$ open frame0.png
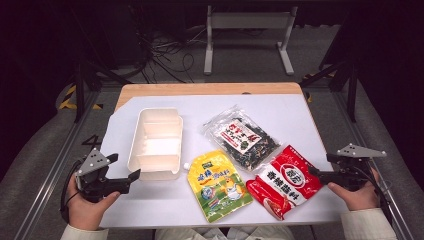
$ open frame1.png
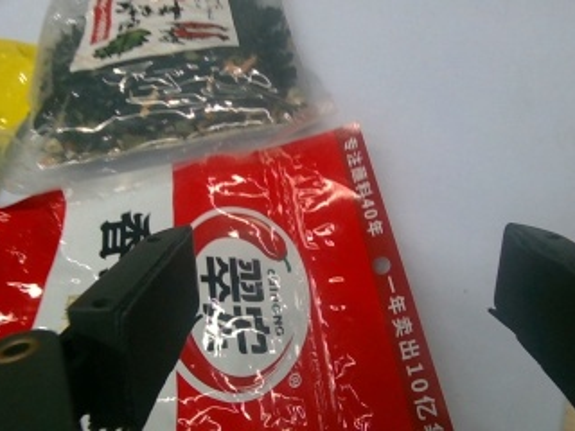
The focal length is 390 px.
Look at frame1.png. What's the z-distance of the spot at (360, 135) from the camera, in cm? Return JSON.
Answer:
{"answer_cm": 20.7}
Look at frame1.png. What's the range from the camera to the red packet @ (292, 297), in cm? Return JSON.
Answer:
{"answer_cm": 17.1}
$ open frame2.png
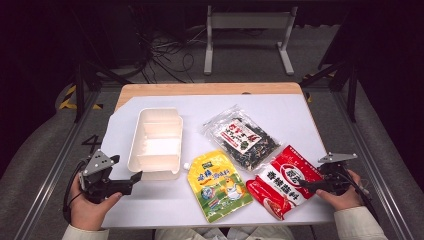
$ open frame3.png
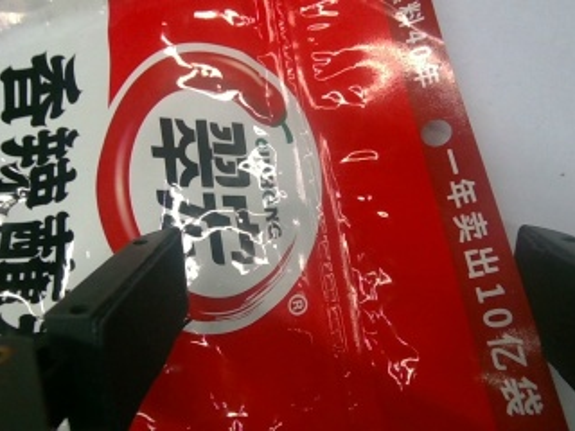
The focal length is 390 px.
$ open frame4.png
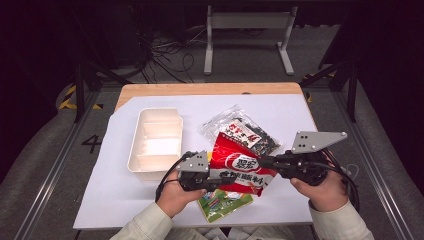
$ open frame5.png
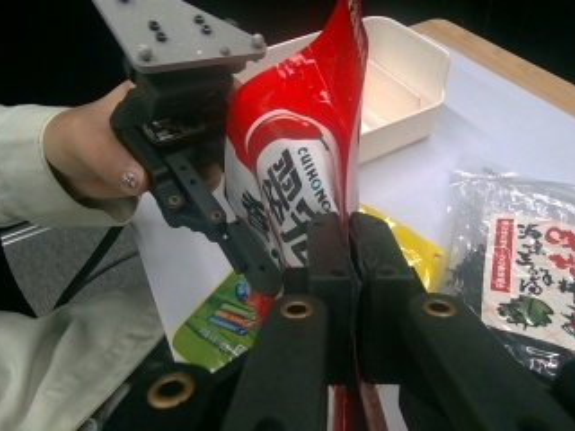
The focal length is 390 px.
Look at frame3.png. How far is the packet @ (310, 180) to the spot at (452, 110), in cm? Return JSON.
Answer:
{"answer_cm": 4.7}
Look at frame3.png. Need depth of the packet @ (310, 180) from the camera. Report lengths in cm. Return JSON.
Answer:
{"answer_cm": 11.8}
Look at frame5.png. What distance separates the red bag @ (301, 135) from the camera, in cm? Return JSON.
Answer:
{"answer_cm": 13.1}
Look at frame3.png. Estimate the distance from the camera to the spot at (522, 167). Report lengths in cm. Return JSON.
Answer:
{"answer_cm": 11.5}
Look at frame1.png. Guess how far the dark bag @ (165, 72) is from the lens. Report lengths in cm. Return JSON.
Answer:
{"answer_cm": 22.9}
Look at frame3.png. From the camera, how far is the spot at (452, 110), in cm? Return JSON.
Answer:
{"answer_cm": 11.3}
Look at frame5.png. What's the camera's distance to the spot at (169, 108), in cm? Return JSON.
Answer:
{"answer_cm": 19.7}
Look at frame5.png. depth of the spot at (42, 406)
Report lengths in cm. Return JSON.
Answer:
{"answer_cm": 28.2}
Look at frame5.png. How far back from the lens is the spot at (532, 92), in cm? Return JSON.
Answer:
{"answer_cm": 51.2}
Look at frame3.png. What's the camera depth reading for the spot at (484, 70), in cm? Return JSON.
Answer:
{"answer_cm": 12.7}
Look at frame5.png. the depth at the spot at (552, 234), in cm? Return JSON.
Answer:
{"answer_cm": 31.0}
